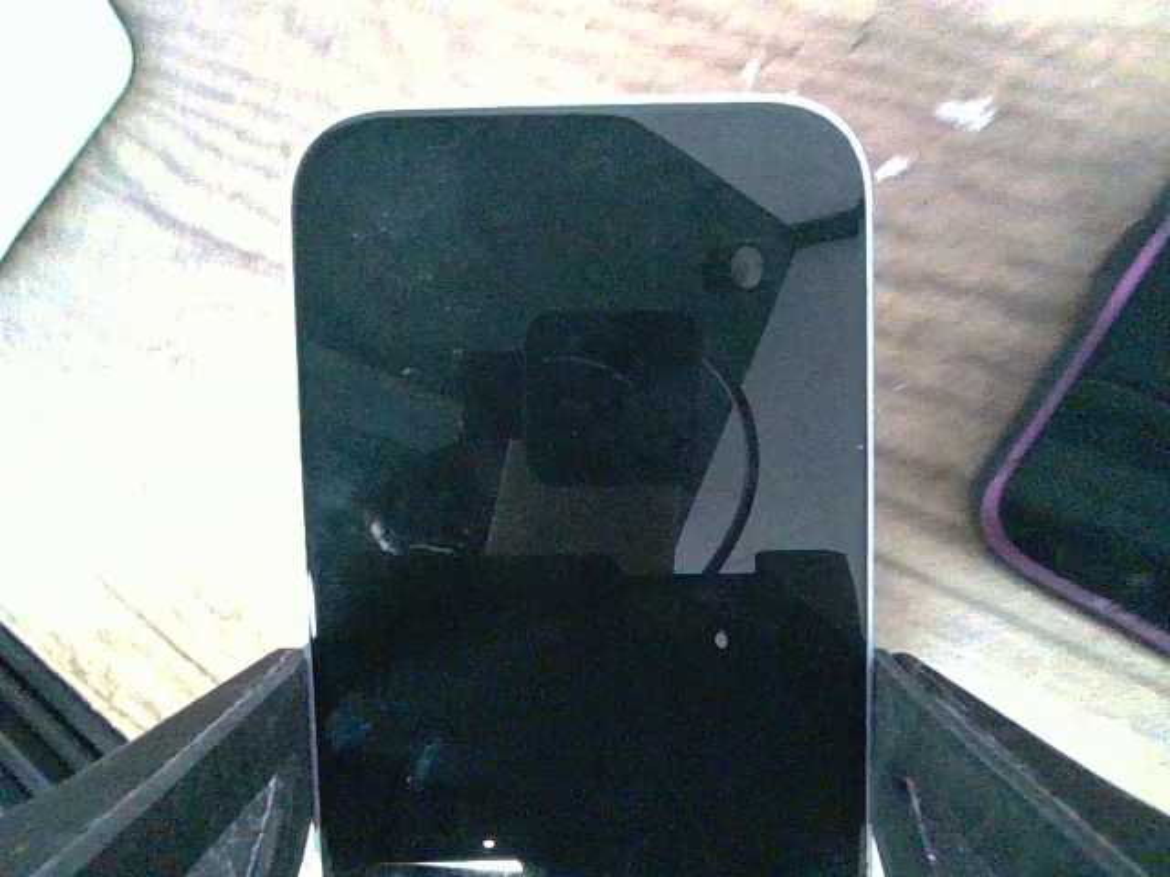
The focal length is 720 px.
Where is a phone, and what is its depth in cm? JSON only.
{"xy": [582, 320], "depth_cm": 8.6}
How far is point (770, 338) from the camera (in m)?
0.085
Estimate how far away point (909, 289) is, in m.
0.151
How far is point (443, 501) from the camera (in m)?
0.087
